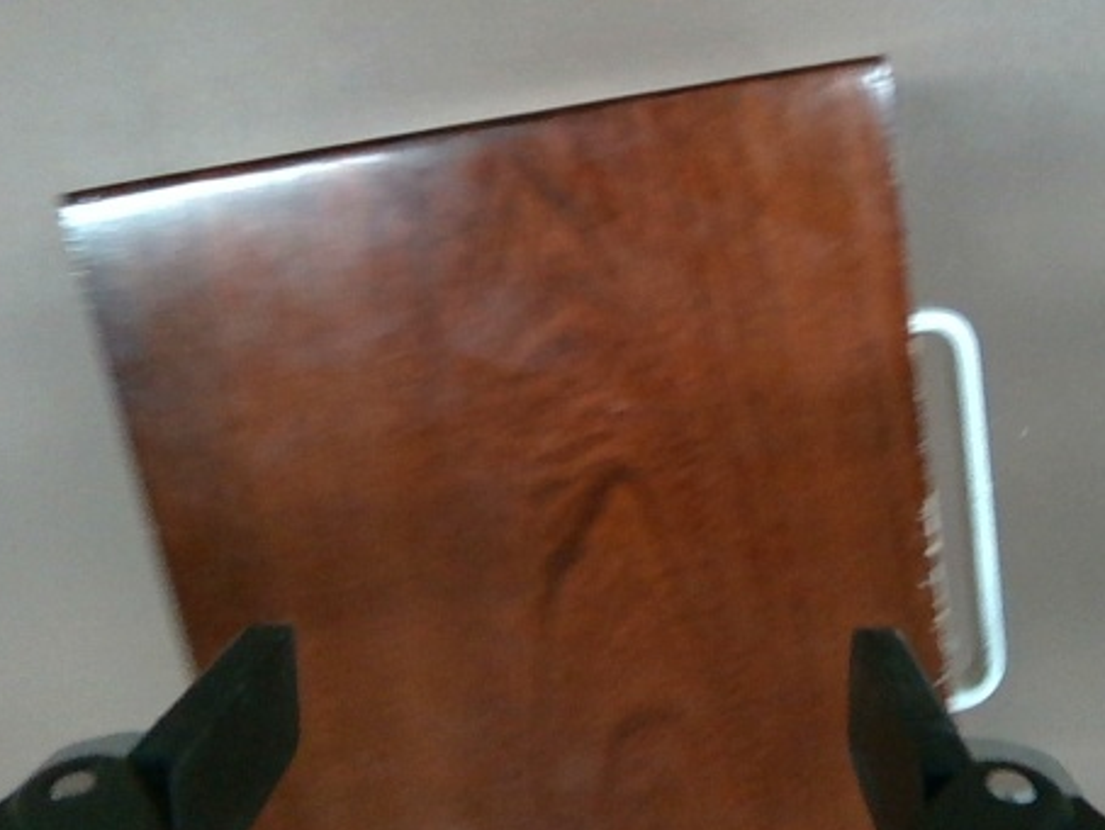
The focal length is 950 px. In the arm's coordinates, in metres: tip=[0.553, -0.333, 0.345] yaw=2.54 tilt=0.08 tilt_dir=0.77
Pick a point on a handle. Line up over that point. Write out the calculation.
Handle: at (950, 327)
Spot straight below the gripper: (605, 441)
Error right in the image ≈ 0.178 m
Error up in the image ≈ -0.004 m
Image right, in the arm's axes = (cos(yaw), sin(yaw)) = (cos(2.54), sin(2.54)) = (-0.824, 0.566)
Image up, in the arm's axes = (-sin(yaw), cos(yaw)) = (-0.566, -0.824)
Move = error right · image right + error up · image up = 0.178 · (-0.824, 0.566) + (-0.004) · (-0.566, -0.824) = (-0.144, 0.104) m
New position = tip + move = (0.553, -0.333) + (-0.144, 0.104) = (0.409, -0.229) m
Length of the move = √((-0.144)² + 0.104²) = 0.178 m
Lined up before moving (within 0.02 m)? 0.178 ≥ 0.02, so no
